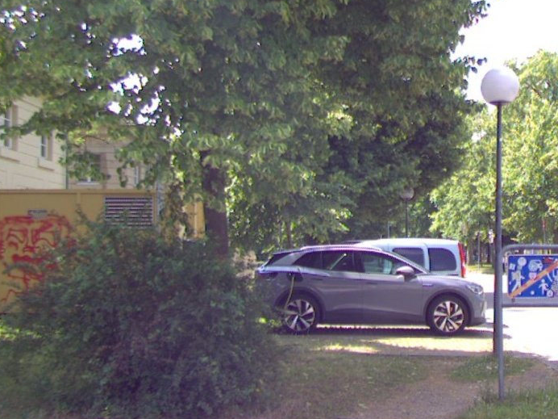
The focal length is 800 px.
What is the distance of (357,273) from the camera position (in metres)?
14.7

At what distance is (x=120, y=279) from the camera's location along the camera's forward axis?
7136 millimetres

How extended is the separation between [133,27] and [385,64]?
2.57 m

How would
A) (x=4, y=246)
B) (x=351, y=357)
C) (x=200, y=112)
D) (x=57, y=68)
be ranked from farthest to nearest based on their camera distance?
1. (x=4, y=246)
2. (x=351, y=357)
3. (x=200, y=112)
4. (x=57, y=68)

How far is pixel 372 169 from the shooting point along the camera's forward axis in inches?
1059

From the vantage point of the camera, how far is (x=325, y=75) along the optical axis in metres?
7.81

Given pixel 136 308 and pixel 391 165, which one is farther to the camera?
pixel 391 165

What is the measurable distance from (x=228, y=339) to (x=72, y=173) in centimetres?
222

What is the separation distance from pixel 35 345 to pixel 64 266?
0.71 m

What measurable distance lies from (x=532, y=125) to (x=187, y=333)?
35.3m

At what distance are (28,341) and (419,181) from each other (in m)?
22.0

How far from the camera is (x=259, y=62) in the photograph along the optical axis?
21.9 feet

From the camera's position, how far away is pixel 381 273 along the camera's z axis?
577 inches

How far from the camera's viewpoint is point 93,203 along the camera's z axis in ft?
55.5

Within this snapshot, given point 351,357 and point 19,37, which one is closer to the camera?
point 19,37

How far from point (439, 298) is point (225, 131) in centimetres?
906

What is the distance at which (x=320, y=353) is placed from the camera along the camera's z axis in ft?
35.7

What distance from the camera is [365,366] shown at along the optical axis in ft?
32.1

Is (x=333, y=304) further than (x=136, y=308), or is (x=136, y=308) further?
(x=333, y=304)

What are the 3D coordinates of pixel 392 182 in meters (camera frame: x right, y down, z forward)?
(3.84, -0.85, 26.60)

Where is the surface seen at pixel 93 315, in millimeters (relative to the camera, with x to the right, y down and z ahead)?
(-1460, 822, 6668)

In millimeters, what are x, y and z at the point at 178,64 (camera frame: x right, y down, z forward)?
(-726, -1039, 6156)

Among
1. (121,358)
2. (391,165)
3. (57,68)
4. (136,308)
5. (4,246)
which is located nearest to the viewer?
(57,68)
